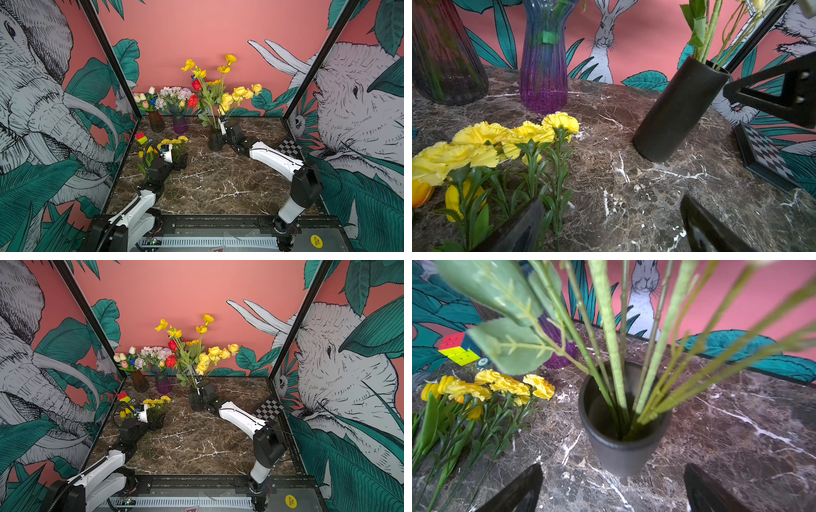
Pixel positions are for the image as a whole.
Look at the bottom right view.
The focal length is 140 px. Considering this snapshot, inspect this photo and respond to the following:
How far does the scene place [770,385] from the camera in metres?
0.335

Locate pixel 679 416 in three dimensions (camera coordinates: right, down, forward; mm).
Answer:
(149, 56, 313)

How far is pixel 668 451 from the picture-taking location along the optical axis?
282 mm

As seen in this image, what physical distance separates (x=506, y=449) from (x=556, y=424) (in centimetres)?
11.0

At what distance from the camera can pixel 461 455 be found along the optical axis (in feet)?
0.972

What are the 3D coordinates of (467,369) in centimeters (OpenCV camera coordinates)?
(-41.0, -5.2, 40.1)

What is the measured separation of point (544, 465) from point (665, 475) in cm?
23.5

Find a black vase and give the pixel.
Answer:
(619, 451)

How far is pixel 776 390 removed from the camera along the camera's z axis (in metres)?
0.330

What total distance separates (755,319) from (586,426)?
42.6 cm

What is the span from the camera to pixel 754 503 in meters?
0.239

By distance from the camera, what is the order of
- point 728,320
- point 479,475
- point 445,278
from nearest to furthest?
point 445,278, point 479,475, point 728,320

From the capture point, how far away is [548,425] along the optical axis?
1.041 feet

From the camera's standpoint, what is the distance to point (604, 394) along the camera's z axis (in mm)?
123

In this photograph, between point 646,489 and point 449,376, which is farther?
point 449,376

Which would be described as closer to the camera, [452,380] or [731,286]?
[731,286]

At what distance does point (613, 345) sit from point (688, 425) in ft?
0.935

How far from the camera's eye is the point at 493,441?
0.296 meters
